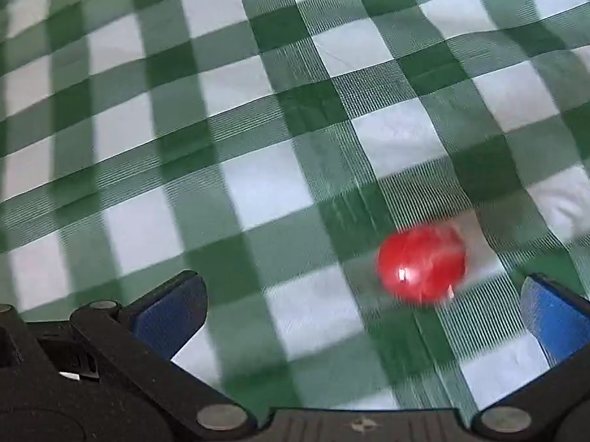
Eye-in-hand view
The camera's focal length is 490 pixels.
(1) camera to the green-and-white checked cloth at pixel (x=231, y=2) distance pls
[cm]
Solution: About 24.9 centimetres
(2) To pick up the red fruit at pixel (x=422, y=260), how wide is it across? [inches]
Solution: About 1.3 inches
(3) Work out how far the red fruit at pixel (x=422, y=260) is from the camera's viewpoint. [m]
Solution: About 0.170 metres
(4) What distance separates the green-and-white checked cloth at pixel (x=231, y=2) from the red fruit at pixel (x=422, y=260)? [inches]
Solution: About 6.8 inches
